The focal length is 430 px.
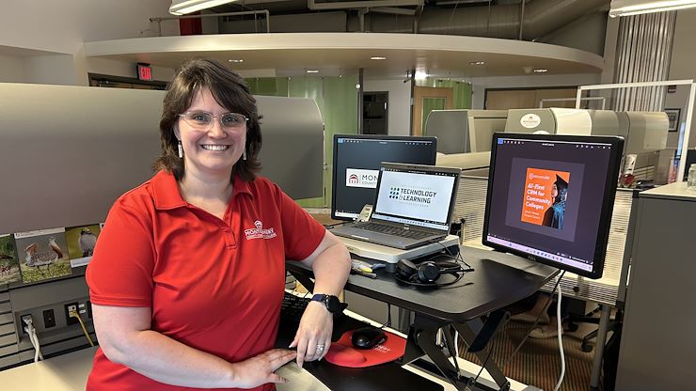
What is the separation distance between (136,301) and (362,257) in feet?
2.04

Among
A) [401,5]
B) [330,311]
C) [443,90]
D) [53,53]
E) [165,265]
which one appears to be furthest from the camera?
[443,90]

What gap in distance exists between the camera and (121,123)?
125cm

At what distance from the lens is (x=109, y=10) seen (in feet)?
18.3

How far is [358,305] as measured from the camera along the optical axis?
87.8 inches

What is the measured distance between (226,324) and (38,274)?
2.06 feet

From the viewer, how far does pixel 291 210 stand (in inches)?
51.1

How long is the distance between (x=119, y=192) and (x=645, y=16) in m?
7.87

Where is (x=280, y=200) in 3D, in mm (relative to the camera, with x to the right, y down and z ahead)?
(-203, 16, 1295)

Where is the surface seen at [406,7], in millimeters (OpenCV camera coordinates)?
(903, -2881, 6586)

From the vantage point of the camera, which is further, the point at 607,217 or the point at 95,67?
the point at 95,67

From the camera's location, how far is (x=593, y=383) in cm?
201

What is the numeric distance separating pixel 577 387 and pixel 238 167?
2145mm

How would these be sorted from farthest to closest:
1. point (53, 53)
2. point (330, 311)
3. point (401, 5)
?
point (401, 5), point (53, 53), point (330, 311)

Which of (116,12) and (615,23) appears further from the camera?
(615,23)

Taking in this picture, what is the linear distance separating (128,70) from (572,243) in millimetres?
6225

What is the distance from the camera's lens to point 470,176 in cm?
219

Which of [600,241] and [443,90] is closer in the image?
[600,241]

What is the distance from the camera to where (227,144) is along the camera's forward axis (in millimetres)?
1072

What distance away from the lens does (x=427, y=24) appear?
6.84 meters

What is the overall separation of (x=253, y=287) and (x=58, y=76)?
17.8 ft

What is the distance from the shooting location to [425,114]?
23.6 ft

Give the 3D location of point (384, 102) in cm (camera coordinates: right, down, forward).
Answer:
(65, -167, 775)
